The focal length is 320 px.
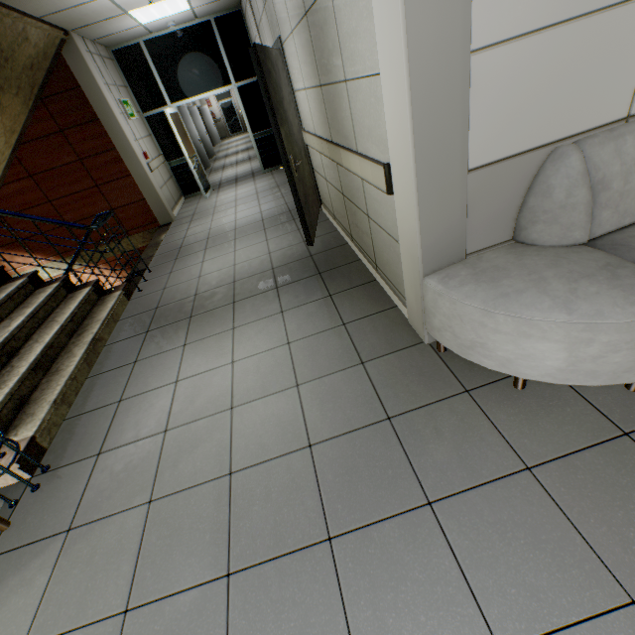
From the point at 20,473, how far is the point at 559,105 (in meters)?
4.00

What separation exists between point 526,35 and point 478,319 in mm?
1286

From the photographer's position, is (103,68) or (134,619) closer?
(134,619)

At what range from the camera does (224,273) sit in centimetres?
419

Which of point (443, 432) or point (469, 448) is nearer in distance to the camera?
point (469, 448)

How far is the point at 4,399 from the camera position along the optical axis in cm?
252

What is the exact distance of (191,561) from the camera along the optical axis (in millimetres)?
1573

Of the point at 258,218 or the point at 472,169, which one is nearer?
the point at 472,169

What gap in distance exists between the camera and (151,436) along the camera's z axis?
2285mm

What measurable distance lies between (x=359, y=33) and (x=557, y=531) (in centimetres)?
258

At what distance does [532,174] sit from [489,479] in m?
1.64

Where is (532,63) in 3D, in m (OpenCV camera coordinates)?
(0.99, -1.17, 1.47)

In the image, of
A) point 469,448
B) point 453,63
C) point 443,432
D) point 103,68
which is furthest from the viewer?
point 103,68

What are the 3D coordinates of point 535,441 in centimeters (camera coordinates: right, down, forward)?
(110, 62, 160)

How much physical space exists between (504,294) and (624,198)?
840 millimetres

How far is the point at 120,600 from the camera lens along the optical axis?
152cm

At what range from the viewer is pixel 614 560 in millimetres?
1200

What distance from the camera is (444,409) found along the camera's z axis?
186 cm

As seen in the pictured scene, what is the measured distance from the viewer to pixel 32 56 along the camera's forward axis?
4.71m

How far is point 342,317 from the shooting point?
9.16 ft

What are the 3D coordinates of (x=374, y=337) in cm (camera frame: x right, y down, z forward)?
(45, 16, 249)

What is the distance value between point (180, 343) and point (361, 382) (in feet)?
6.33

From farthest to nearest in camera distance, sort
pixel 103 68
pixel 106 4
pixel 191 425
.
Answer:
1. pixel 103 68
2. pixel 106 4
3. pixel 191 425
